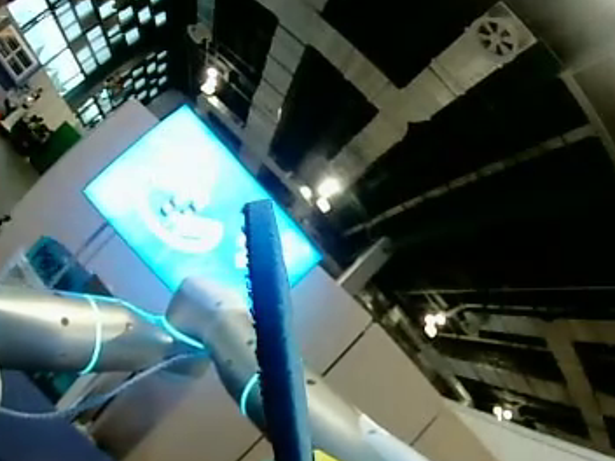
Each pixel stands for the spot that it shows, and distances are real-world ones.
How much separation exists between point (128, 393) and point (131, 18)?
7564 millimetres

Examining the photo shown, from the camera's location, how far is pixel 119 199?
154.1 centimetres

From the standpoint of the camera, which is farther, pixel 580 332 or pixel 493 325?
pixel 493 325

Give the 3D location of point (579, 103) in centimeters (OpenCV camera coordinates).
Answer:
(333.1, -181.7, 354.6)

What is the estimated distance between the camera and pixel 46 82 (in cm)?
522.2

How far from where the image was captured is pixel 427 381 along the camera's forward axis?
6.865ft

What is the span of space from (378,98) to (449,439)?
492.7 cm

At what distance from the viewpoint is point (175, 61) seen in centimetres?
753.2

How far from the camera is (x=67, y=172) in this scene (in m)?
2.17

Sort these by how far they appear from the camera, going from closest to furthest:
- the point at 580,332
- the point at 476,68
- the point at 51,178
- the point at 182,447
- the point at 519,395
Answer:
1. the point at 182,447
2. the point at 51,178
3. the point at 476,68
4. the point at 580,332
5. the point at 519,395

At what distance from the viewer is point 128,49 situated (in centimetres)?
680.5

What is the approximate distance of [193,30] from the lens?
22.669ft

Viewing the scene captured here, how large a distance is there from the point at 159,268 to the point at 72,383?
76.5cm

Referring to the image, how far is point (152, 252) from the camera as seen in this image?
1.57 metres

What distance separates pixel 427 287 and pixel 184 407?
20.199 feet

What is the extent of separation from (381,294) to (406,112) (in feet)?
12.57

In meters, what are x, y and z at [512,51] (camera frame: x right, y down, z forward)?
(2.537, -2.441, 3.810)

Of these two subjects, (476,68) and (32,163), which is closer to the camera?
(476,68)

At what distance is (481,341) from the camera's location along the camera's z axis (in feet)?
21.92

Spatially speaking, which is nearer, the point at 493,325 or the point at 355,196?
the point at 493,325

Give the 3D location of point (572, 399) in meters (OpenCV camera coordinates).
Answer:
(5.082, 2.862, 5.134)

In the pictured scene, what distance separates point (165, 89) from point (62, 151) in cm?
316.4

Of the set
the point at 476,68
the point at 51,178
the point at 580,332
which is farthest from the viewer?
the point at 580,332
